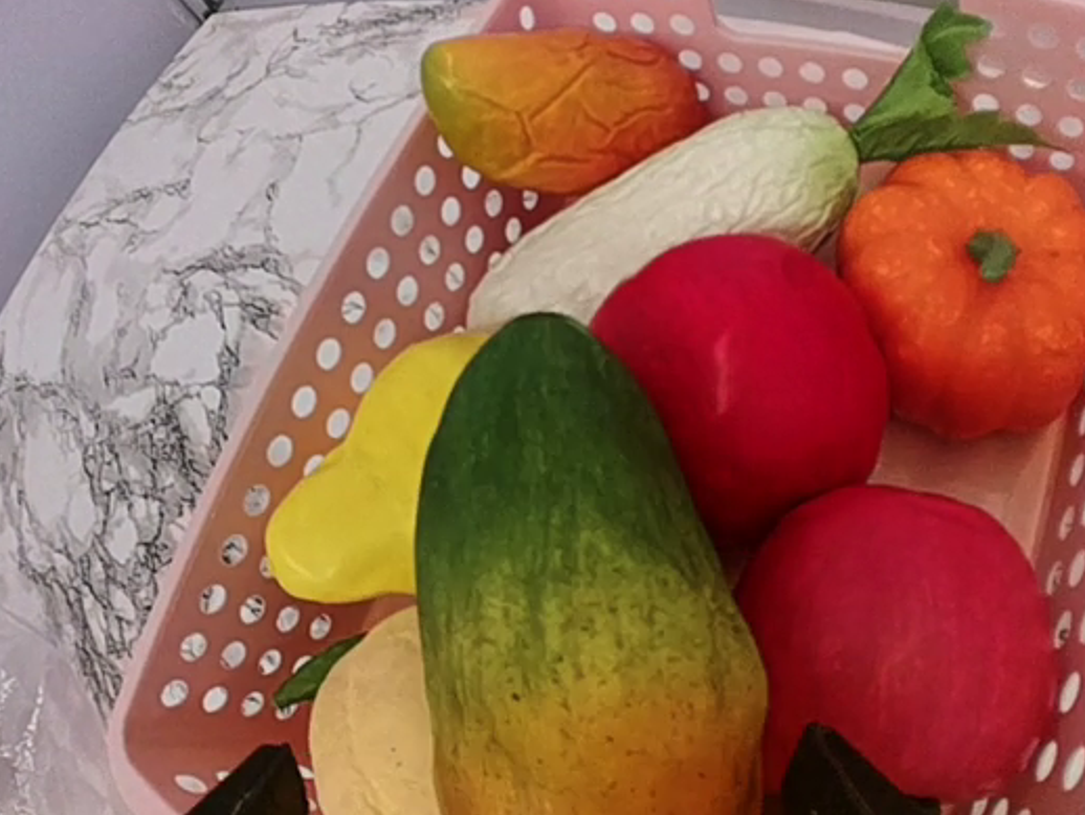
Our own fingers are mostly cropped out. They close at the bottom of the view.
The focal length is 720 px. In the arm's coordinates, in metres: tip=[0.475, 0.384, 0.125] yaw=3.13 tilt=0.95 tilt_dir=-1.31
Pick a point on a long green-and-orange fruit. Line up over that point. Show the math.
Long green-and-orange fruit: pixel (579, 631)
Where the gripper would land: (547, 776)
Offset right in the picture ≈ 0.007 m
Offset up in the picture ≈ 0.020 m
Picture right, in the arm's axes = (cos(yaw), sin(yaw)) = (cos(3.13), sin(3.13)) = (-1.000, 0.012)
Picture up, in the arm's axes = (-sin(yaw), cos(yaw)) = (-0.012, -1.000)
Move = offset right × picture right + offset up × picture up = 0.007 × (-1.000, 0.012) + 0.020 × (-0.012, -1.000) = (-0.007, -0.020) m
Target = tip + move = (0.475, 0.384) + (-0.007, -0.020) = (0.468, 0.364) m
Length of the move = √((-0.007)² + (-0.020)²) = 0.021 m
Already lined up (within 0.02 m)? 0.021 ≥ 0.02, so no
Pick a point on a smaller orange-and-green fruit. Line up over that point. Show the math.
Smaller orange-and-green fruit: pixel (558, 103)
Where the gripper would land: (547, 776)
Offset right in the picture ≈ -0.003 m
Offset up in the picture ≈ 0.161 m
Picture right, in the arm's axes = (cos(yaw), sin(yaw)) = (cos(3.13), sin(3.13)) = (-1.000, 0.012)
Picture up, in the arm's axes = (-sin(yaw), cos(yaw)) = (-0.012, -1.000)
Move = offset right × picture right + offset up × picture up = -0.003 × (-1.000, 0.012) + 0.161 × (-0.012, -1.000) = (0.001, -0.161) m
Target = tip + move = (0.475, 0.384) + (0.001, -0.161) = (0.476, 0.223) m
Length of the move = √(0.001² + (-0.161)²) = 0.161 m
Already lined up (within 0.02 m)? 0.161 ≥ 0.02, so no
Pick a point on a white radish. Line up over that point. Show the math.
White radish: pixel (683, 202)
Where the gripper would land: (547, 776)
Offset right in the picture ≈ 0.023 m
Offset up in the picture ≈ 0.138 m
Picture right, in the arm's axes = (cos(yaw), sin(yaw)) = (cos(3.13), sin(3.13)) = (-1.000, 0.012)
Picture up, in the arm's axes = (-sin(yaw), cos(yaw)) = (-0.012, -1.000)
Move = offset right × picture right + offset up × picture up = 0.023 × (-1.000, 0.012) + 0.138 × (-0.012, -1.000) = (-0.025, -0.138) m
Target = tip + move = (0.475, 0.384) + (-0.025, -0.138) = (0.450, 0.246) m
Length of the move = √((-0.025)² + (-0.138)²) = 0.140 m
Already lined up (within 0.02 m)? 0.140 ≥ 0.02, so no
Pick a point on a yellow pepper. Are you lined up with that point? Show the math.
Yellow pepper: pixel (348, 516)
Where the gripper would land: (547, 776)
Offset right in the picture ≈ -0.066 m
Offset up in the picture ≈ 0.058 m
Picture right, in the arm's axes = (cos(yaw), sin(yaw)) = (cos(3.13), sin(3.13)) = (-1.000, 0.012)
Picture up, in the arm's axes = (-sin(yaw), cos(yaw)) = (-0.012, -1.000)
Move = offset right × picture right + offset up × picture up = -0.066 × (-1.000, 0.012) + 0.058 × (-0.012, -1.000) = (0.065, -0.059) m
Target = tip + move = (0.475, 0.384) + (0.065, -0.059) = (0.540, 0.325) m
Length of the move = √(0.065² + (-0.059)²) = 0.088 m
Lined up (within 0.02 m)? 0.088 ≥ 0.02, so no
